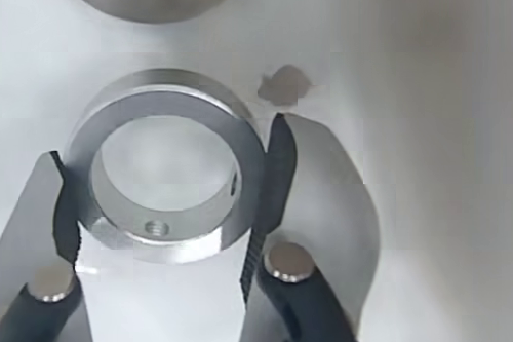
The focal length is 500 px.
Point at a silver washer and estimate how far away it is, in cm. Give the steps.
Position in the image: (192, 234)
Edge pixels: (142, 256), (184, 71)
Span in pixels = sqrt((184 - 142)^2 + (256 - 71)^2) = 190 px
Actual span: about 4.7 cm
Depth = focal length * actual span / span in pixels = 500 * 4.7 / 190 = 12.4 cm
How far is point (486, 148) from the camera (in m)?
0.141
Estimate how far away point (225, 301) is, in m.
0.168
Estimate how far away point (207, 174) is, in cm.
14.8
